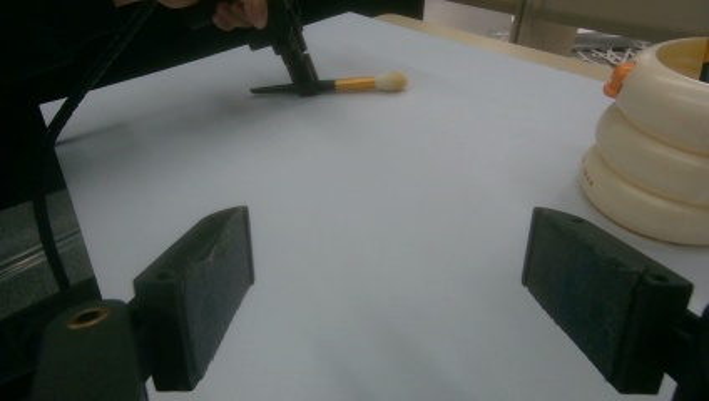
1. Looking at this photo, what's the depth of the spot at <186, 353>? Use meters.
0.065 meters
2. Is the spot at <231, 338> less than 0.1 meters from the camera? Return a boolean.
False
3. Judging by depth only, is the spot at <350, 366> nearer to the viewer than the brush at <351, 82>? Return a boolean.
True
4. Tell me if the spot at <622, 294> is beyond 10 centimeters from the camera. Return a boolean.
False
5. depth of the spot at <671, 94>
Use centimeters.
19.3 centimeters
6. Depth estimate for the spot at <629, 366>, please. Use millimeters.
69 millimeters
